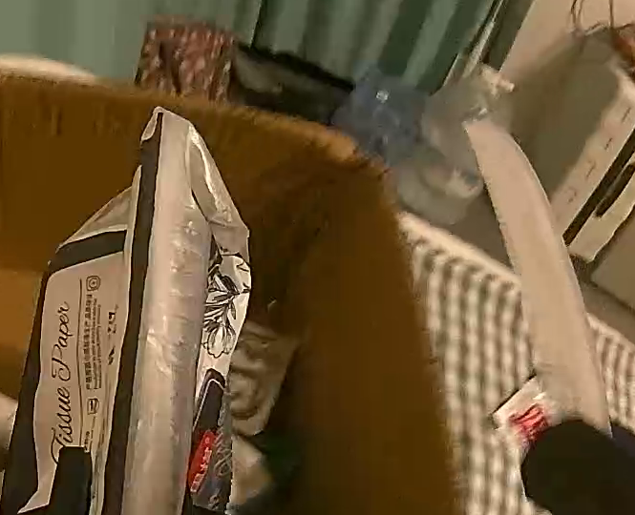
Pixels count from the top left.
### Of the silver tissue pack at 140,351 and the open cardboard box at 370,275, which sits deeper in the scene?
the open cardboard box

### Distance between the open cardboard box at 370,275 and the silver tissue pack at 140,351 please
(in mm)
174 mm

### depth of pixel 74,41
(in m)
0.846 m

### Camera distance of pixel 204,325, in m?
0.114 m

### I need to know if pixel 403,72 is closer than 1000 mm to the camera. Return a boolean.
false

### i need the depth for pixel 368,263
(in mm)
265 mm

